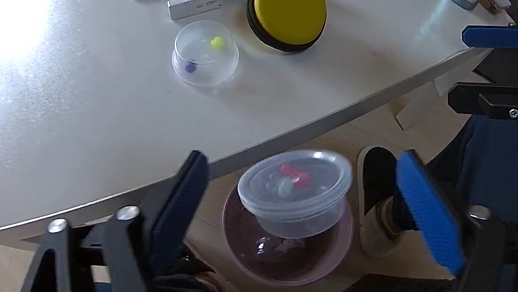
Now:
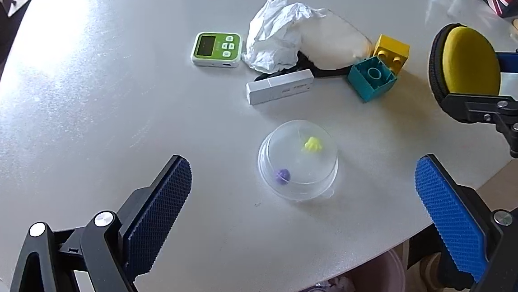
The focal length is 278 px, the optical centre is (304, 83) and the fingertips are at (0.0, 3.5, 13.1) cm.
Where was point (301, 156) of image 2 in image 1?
[207, 51]
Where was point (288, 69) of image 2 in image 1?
out of view
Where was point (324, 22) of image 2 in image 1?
out of view
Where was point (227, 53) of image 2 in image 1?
out of view
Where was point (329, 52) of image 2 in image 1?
out of view
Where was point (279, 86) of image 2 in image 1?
[193, 1]
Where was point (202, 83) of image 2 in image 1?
[137, 11]
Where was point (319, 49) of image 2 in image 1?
out of view
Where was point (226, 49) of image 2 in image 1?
out of view
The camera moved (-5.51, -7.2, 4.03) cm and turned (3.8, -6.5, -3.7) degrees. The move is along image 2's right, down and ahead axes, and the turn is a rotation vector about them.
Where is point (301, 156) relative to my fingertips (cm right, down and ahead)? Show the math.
Same point in image 1: (207, 51)
Lens distortion: small
Without the rotation = (207, 51) rotated by (-3.8, 6.5, 3.7) degrees = (243, 65)
Disparity in y = 65 - 156 = -91 px
Pixels from centre = 65 - 83 = -18 px
Depth = (focal length * move down - pixels from centre * move ahead) / disparity = (278 * (-7.2) - (-18) * 4.03) / (-91) = (-2001.6 - (-72.54)) / (-91) = -1929.06 / (-91) = 21.2 cm
Right of the camera: about -0.3 cm
Down from the camera: about 5.7 cm
From the fingertips = (right, down, depth) - fingertips = (-0.3, 5.7, 21.2) - (0.0, 3.5, 13.1) = (-0.3, 2.2, 8.1) cm
Would the fingertips close on that exact spot? no
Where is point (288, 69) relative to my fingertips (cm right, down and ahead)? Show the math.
Same point in image 1: out of view, so can't triangulate
Depth by eye: about 24.7 cm
Right of the camera = (x - centre x) * depth / focal length = (288 - 304) * 24.7 / 278 = -1.4 cm
Down from the camera = (y - centre y) * depth / focal length = (69 - 83) * 24.7 / 278 = -1.2 cm
From the fingertips = (right, down, depth) - fingertips = (-1.4, -1.2, 24.7) - (0.0, 3.5, 13.1) = (-1.4, -4.7, 11.6) cm
Would the fingertips close on that exact spot? no
